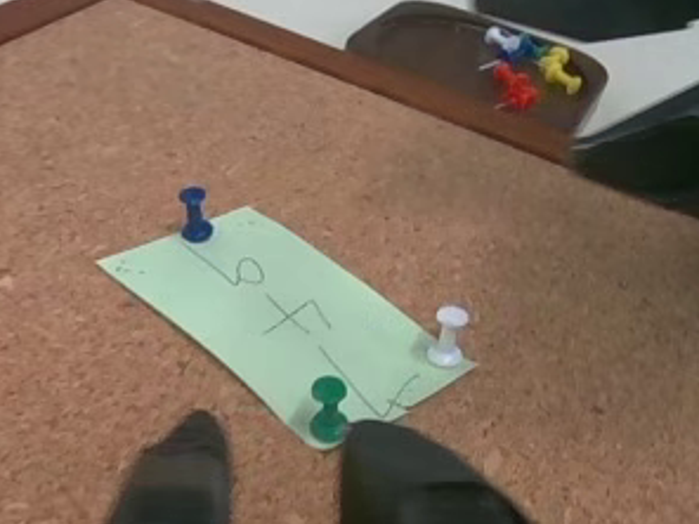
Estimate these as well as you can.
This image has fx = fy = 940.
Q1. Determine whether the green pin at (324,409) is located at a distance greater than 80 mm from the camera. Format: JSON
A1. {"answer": true}

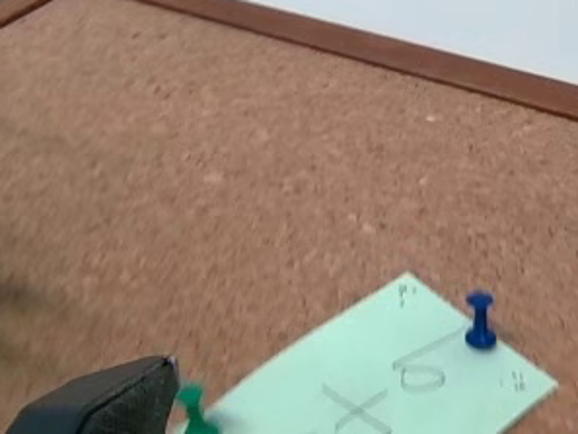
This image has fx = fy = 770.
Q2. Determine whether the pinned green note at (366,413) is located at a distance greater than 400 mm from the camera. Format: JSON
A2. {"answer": false}

